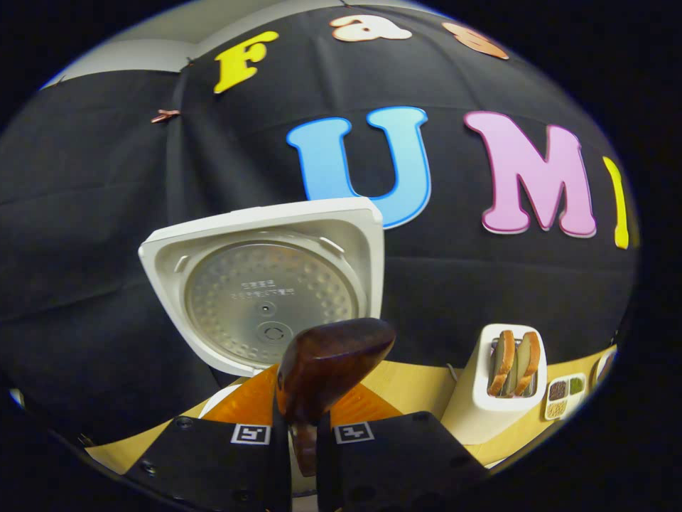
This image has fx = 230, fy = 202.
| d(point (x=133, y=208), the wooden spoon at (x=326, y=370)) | 854 mm |
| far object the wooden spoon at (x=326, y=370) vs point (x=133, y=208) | Point (x=133, y=208) |
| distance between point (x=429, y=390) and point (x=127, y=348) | 893 mm |
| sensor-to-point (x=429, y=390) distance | 366 mm |
